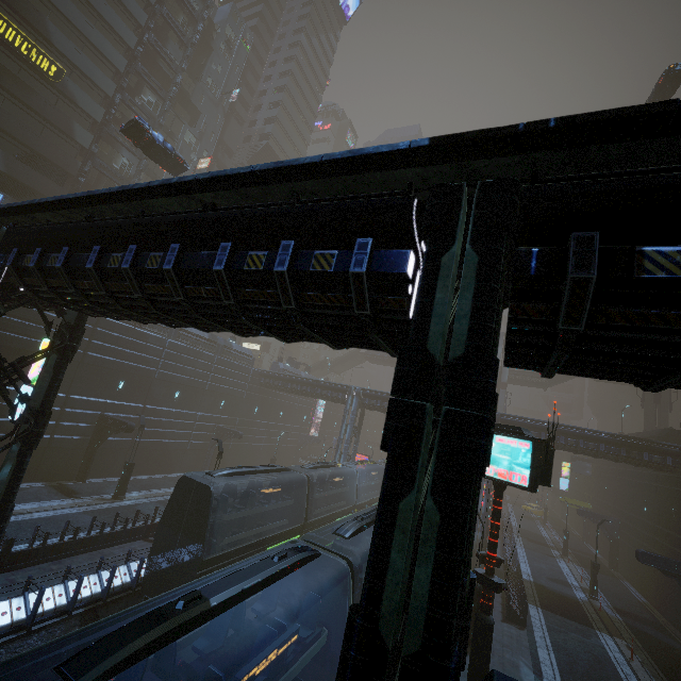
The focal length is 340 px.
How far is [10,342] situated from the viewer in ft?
68.3

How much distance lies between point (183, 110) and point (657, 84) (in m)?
51.8

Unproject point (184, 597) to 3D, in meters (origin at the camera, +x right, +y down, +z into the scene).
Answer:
(-2.61, 4.30, 5.70)

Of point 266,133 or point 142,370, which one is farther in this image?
point 266,133

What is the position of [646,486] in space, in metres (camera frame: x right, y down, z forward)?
(26.87, 12.85, 29.91)

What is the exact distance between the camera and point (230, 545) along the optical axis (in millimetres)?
15781

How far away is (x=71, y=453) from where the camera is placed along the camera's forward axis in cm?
2469

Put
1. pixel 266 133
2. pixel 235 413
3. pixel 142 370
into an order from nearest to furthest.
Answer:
pixel 142 370 → pixel 235 413 → pixel 266 133

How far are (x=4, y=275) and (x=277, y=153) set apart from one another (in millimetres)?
49149

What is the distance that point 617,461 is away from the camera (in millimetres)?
27062

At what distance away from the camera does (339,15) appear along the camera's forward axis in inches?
2544

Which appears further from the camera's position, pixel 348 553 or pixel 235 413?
pixel 235 413

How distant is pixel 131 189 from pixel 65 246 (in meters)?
3.59

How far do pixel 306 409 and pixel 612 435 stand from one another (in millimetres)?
37766

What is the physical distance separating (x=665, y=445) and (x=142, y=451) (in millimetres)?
42533

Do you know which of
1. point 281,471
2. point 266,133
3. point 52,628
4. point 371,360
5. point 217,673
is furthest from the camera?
point 371,360

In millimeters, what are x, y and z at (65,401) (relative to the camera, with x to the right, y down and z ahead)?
(-19324, 4298, 23922)

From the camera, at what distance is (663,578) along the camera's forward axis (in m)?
25.3

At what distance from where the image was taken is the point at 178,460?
3300 cm

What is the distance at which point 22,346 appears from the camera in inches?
842

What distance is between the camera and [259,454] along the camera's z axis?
4412 centimetres

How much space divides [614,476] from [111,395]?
5143cm

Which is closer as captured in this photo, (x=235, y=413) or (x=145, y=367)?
(x=145, y=367)
